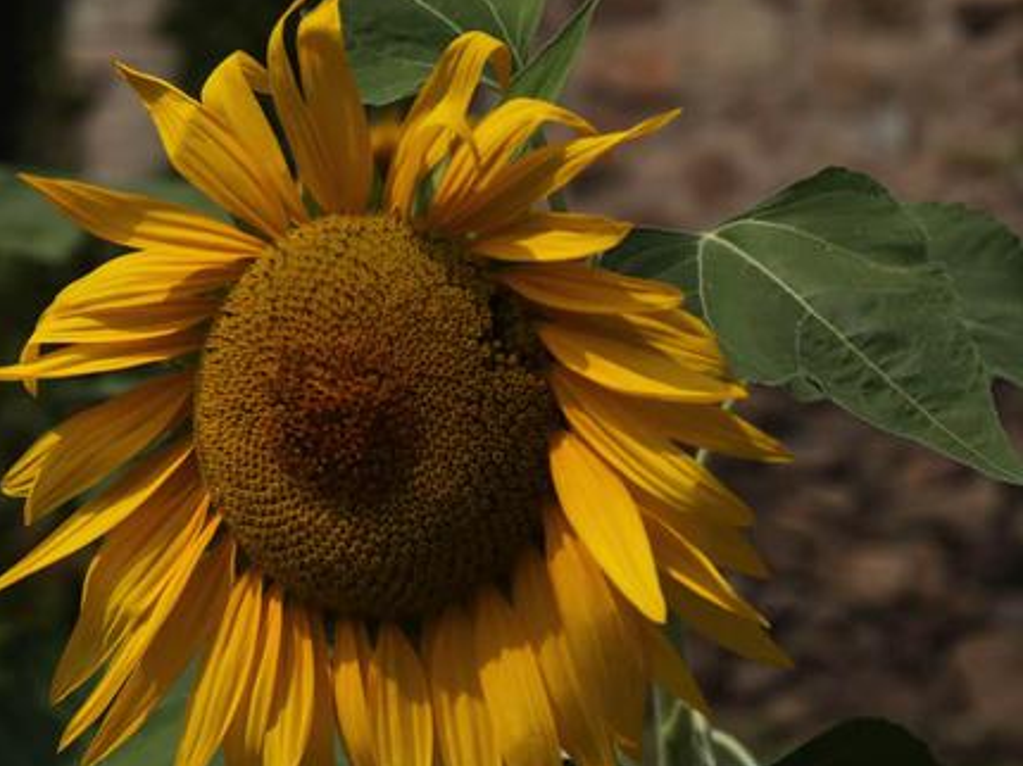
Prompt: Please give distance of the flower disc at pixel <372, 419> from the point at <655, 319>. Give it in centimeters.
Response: 8.5

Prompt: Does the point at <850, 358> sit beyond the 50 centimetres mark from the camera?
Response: yes

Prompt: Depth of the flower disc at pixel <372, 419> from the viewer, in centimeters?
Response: 86.1

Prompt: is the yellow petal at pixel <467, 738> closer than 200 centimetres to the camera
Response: yes

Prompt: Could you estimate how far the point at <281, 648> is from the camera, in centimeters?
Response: 87.2

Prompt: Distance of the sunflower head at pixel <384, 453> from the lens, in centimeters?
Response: 86.6

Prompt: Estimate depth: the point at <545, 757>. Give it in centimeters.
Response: 83.7

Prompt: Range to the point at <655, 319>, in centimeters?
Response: 82.0

